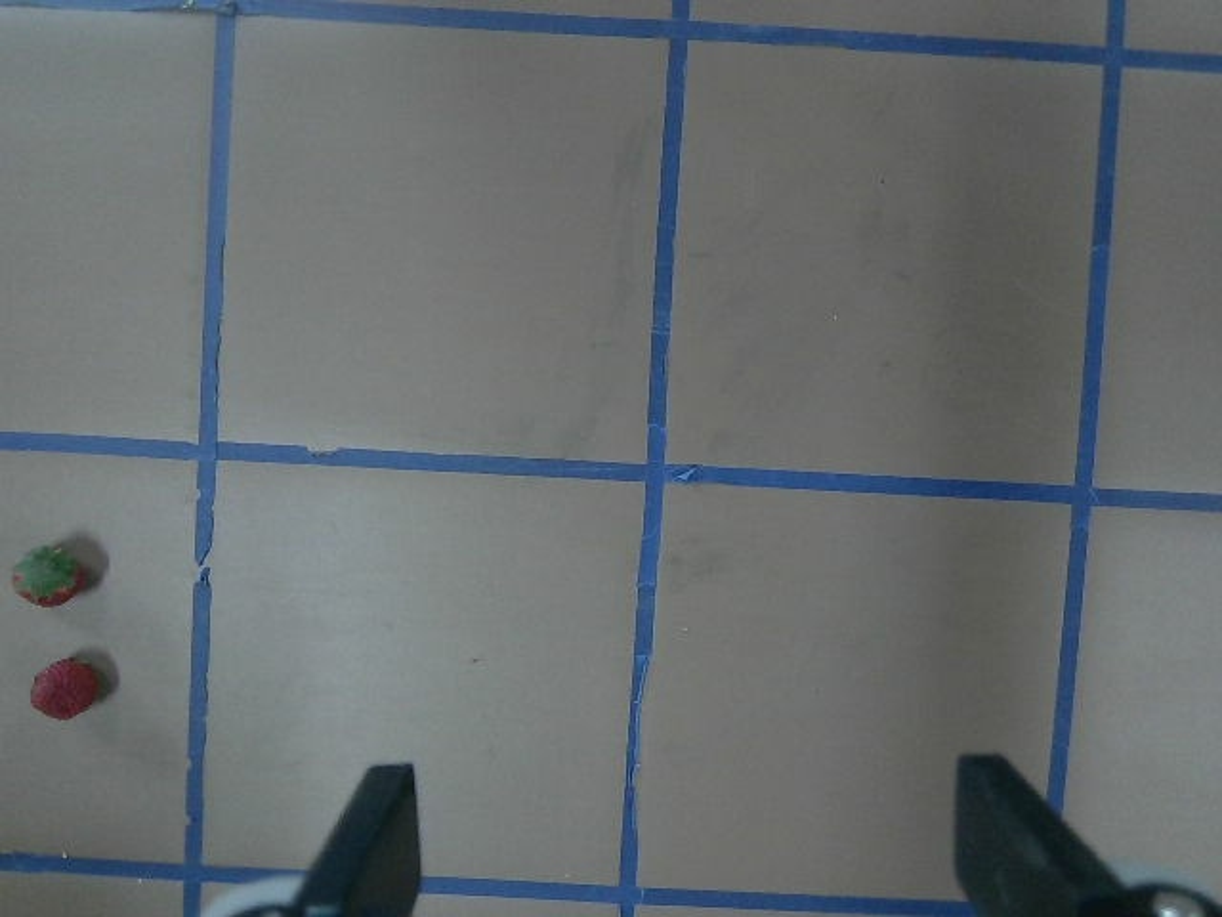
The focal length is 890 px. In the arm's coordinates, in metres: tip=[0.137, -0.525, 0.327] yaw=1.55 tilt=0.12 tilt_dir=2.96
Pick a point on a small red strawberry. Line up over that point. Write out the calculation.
Small red strawberry: pixel (48, 574)
Spot straight below the gripper: (632, 574)
Error right in the picture ≈ -0.303 m
Error up in the picture ≈ 0.010 m
Picture right, in the arm's axes = (cos(yaw), sin(yaw)) = (cos(1.55), sin(1.55)) = (0.021, 1.000)
Picture up, in the arm's axes = (-sin(yaw), cos(yaw)) = (-1.000, 0.021)
Move = error right × picture right + error up × picture up = -0.303 × (0.021, 1.000) + 0.010 × (-1.000, 0.021) = (-0.016, -0.303) m
New position = tip + move = (0.137, -0.525) + (-0.016, -0.303) = (0.121, -0.828) m
Length of the move = √((-0.016)² + (-0.303)²) = 0.303 m
Lined up before moving (within 0.02 m)? 0.303 ≥ 0.02, so no
